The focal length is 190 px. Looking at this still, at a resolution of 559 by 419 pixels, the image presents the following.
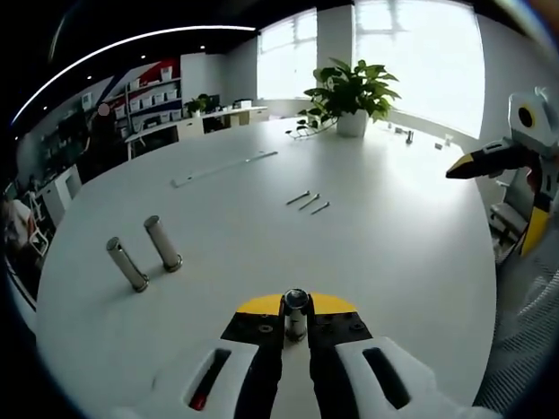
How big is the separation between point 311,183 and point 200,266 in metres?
0.25

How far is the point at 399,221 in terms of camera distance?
0.24m

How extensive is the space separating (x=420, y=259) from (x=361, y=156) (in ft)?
1.28

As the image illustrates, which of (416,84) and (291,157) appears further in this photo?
(416,84)

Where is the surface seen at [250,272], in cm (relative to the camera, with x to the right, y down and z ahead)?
(-3.0, 6.5, 18.8)

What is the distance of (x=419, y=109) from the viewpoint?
5.116ft

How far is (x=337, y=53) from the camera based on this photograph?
191.1 cm

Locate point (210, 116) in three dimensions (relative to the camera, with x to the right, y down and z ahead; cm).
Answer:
(-111.0, -146.6, 260.7)

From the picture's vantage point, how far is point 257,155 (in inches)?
19.93

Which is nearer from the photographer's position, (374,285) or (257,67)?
(374,285)

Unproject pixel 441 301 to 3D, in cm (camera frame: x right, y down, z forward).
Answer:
(16.7, 9.8, 12.7)

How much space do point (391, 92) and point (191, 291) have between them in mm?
834

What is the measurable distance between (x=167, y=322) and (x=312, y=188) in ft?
0.98

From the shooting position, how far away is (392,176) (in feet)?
1.27

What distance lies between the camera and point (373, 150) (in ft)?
1.86

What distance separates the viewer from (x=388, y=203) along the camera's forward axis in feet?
0.94

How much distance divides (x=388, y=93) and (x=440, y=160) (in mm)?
341

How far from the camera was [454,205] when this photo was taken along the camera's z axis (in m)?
0.27

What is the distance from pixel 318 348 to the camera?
58 millimetres

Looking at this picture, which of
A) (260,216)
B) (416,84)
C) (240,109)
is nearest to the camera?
(260,216)

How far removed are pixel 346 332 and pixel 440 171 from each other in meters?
0.63

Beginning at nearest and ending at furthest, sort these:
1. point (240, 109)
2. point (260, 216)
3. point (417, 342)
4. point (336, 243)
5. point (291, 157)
point (417, 342) → point (336, 243) → point (260, 216) → point (291, 157) → point (240, 109)

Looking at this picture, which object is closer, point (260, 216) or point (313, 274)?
point (313, 274)
